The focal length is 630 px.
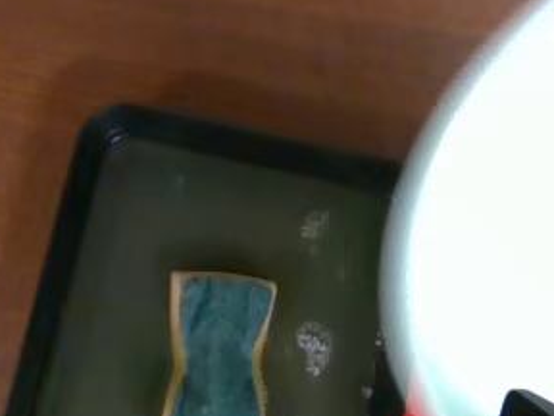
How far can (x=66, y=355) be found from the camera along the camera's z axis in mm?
327

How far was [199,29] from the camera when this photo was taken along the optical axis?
37.9 cm

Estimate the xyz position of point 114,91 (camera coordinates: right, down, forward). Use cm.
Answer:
(-9.8, -7.0, 36.4)

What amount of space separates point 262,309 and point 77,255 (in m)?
0.106

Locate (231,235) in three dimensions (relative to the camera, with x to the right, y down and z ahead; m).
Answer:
(-0.026, 0.016, 0.351)

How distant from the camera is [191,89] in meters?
0.371

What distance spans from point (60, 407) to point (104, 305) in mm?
59

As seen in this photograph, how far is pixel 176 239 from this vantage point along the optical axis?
34.6 centimetres

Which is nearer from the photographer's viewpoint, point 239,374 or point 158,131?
point 239,374

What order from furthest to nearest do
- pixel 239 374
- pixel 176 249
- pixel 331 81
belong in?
pixel 331 81, pixel 176 249, pixel 239 374

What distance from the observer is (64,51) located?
0.366 meters

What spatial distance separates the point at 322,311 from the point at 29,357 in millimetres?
158

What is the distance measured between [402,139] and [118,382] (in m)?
0.214

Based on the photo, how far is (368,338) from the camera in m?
0.349

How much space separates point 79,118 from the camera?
35.9 centimetres

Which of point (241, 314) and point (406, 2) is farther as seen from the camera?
point (406, 2)

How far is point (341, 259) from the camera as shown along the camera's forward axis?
0.356 metres

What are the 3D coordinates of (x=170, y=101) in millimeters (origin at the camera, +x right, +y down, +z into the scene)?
(-64, -64, 368)

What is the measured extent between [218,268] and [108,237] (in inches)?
2.51

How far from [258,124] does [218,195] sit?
51mm

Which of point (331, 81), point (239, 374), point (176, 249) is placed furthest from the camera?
point (331, 81)

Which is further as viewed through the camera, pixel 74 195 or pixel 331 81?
pixel 331 81

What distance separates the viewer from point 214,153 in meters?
0.355
